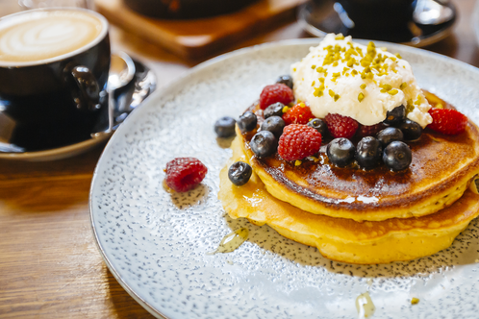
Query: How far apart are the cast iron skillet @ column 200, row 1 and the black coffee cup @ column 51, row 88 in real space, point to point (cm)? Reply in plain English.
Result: I'd say 18.0 centimeters.
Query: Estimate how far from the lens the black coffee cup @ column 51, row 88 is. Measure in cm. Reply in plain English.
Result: Maybe 38.9 centimeters.
